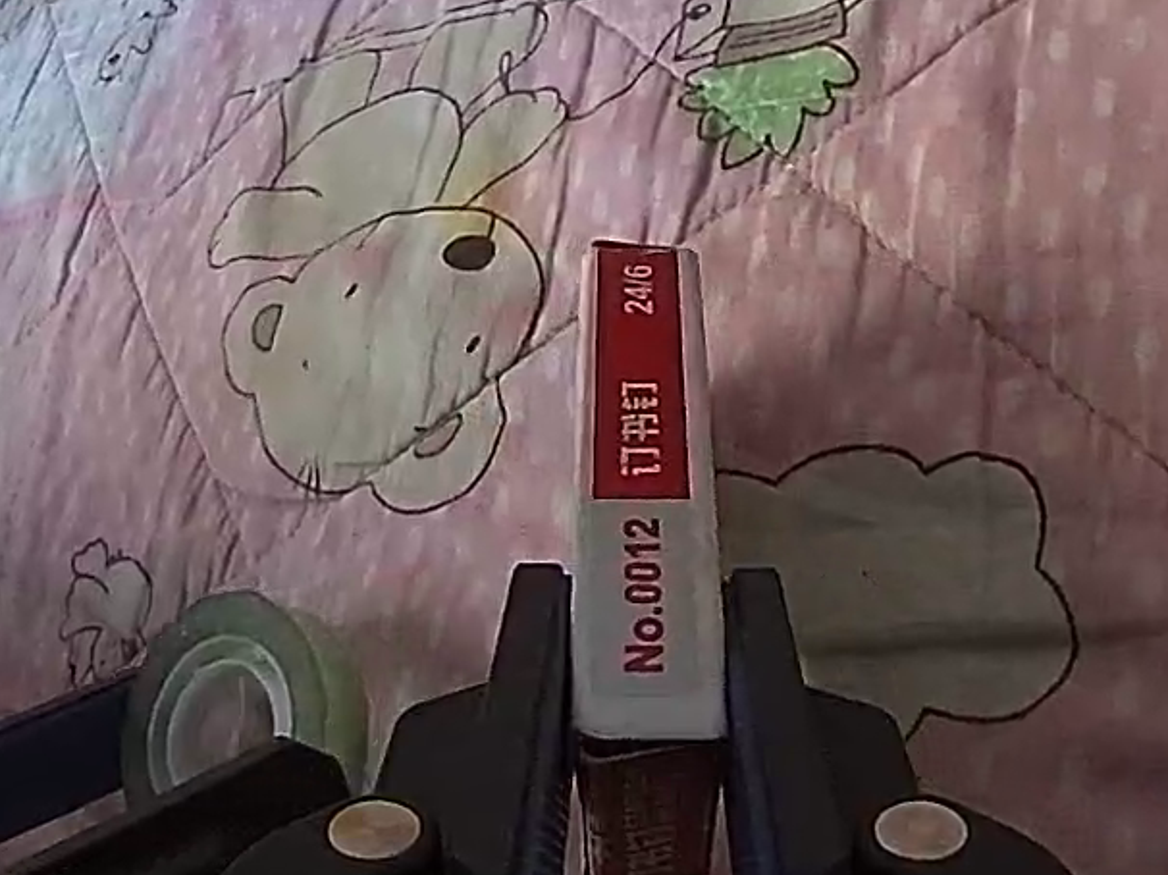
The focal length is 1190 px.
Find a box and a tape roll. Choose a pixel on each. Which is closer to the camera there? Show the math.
Box: pixel (644, 505), depth ≈ 12.0 cm
Tape roll: pixel (238, 671), depth ≈ 17.5 cm
Compare the depths: 12.0 < 17.5
Answer: box
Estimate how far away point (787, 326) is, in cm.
17.0
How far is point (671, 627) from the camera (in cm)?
10.9
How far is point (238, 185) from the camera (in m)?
0.270
